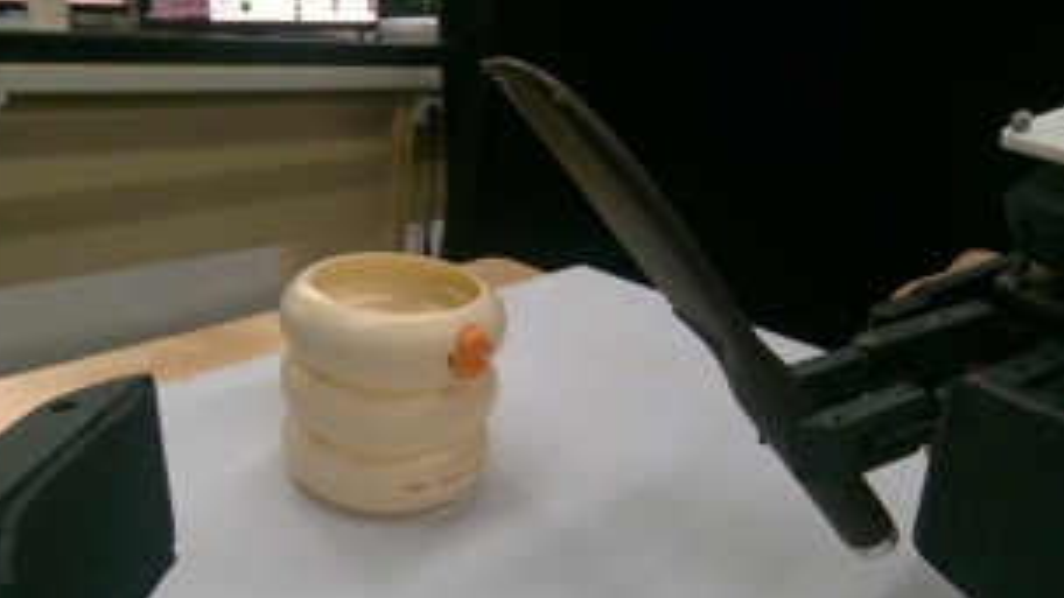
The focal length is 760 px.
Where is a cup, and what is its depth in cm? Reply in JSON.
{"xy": [393, 407], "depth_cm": 32.4}
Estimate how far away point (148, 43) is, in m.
1.075
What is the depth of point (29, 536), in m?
0.065
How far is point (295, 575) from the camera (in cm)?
31.5
